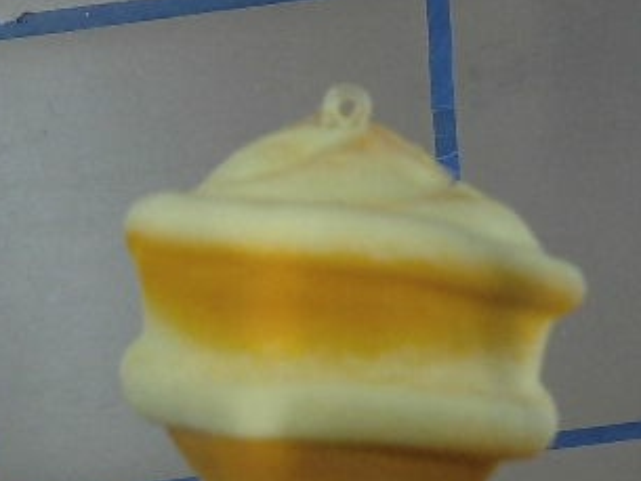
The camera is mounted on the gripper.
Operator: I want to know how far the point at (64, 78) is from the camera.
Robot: Roughly 421 mm from the viewpoint.
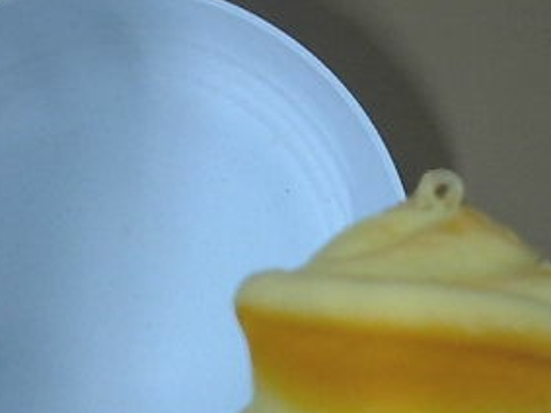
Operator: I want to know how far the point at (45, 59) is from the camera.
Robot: Roughly 327 mm from the viewpoint.
